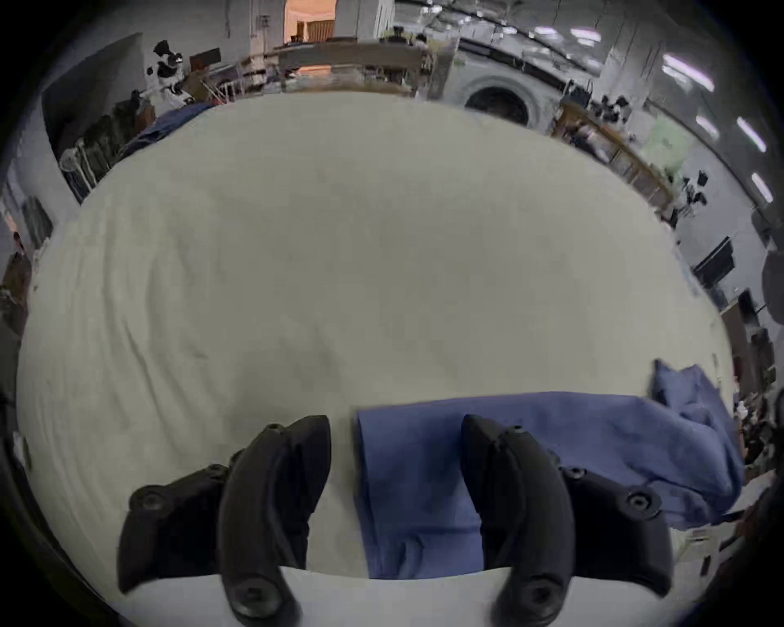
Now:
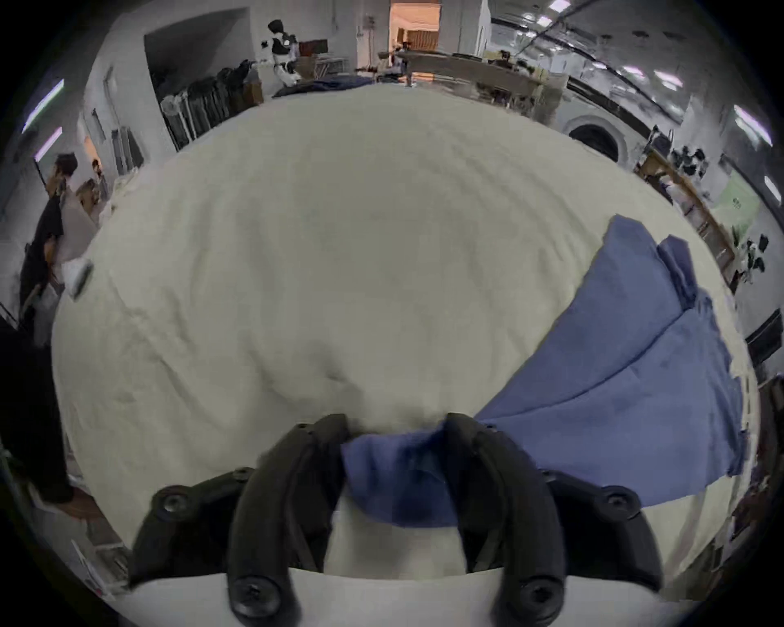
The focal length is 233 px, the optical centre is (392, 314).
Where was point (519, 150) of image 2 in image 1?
[308, 179]
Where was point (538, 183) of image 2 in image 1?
[293, 279]
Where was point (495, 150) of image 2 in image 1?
[248, 212]
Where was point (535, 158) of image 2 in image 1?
[338, 183]
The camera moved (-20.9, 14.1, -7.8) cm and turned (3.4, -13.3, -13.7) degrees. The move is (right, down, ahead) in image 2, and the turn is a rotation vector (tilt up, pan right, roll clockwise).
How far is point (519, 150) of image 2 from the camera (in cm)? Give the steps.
Same point in image 1: (308, 179)
Lens distortion: too large to triangulate
Depth by eye ≈ 27.9 cm
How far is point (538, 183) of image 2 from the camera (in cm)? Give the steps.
Same point in image 1: (293, 279)
Lens distortion: too large to triangulate
Depth by eye ≈ 22.7 cm
